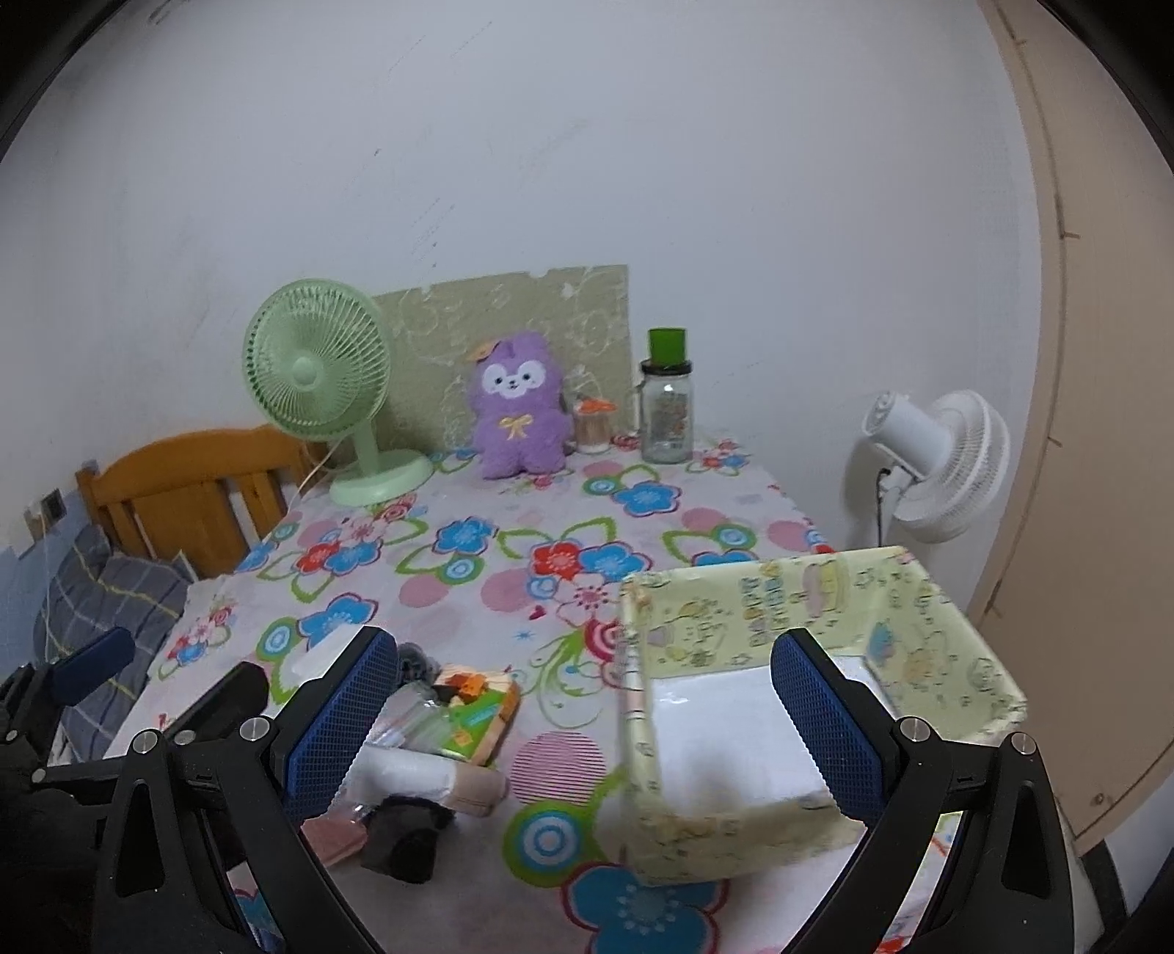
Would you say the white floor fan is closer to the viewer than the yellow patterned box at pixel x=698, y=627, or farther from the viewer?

farther

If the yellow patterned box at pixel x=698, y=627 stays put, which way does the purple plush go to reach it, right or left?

right

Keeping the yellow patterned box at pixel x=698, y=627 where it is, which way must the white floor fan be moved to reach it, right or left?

left

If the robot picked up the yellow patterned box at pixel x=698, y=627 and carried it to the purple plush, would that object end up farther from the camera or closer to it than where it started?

farther

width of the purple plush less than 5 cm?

no

